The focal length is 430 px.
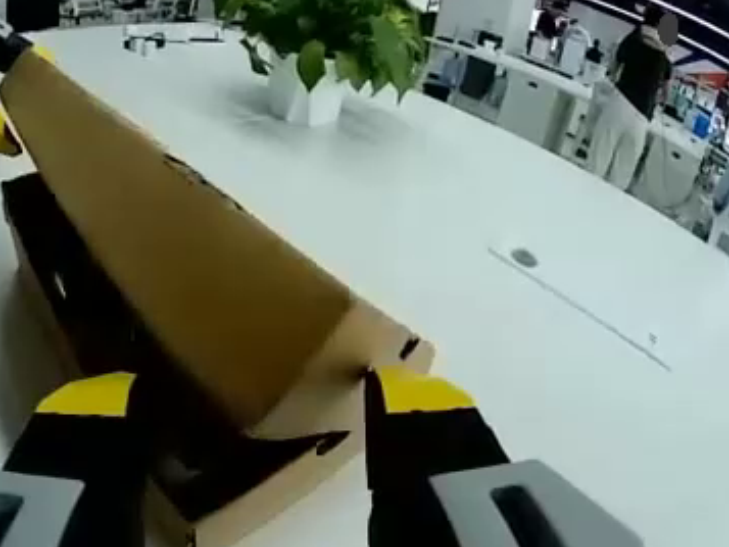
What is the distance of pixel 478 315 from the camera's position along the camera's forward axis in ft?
1.38

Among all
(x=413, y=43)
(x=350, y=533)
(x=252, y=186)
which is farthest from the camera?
(x=413, y=43)

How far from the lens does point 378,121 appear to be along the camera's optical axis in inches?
32.50

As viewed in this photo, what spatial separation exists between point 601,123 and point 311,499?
2.80 meters

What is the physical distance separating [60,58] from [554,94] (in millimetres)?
2928

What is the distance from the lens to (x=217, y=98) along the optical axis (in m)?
0.74

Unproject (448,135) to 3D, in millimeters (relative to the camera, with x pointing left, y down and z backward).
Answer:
(-185, -279, -866)

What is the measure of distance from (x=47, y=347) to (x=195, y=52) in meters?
1.08

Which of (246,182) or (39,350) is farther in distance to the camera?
(246,182)

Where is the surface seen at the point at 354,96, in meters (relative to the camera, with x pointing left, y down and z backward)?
(0.013, -0.405, -0.941)

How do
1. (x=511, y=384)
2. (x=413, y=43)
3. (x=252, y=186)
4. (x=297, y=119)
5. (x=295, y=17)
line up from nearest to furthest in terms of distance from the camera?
(x=511, y=384) < (x=252, y=186) < (x=295, y=17) < (x=413, y=43) < (x=297, y=119)

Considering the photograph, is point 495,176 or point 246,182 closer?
point 246,182

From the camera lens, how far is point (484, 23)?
4.64 m

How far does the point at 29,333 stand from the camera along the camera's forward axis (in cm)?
24.8

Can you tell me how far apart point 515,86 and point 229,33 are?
7.289 ft

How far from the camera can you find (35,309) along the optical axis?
0.25 meters

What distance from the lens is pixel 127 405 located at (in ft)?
0.28

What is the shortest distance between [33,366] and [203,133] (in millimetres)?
471

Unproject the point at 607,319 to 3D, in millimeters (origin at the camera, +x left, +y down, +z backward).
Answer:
(-298, 69, -463)

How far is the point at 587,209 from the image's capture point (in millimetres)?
731

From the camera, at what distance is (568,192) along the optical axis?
0.77 m

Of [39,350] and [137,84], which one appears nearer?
[39,350]

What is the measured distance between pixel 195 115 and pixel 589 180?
84.4 centimetres
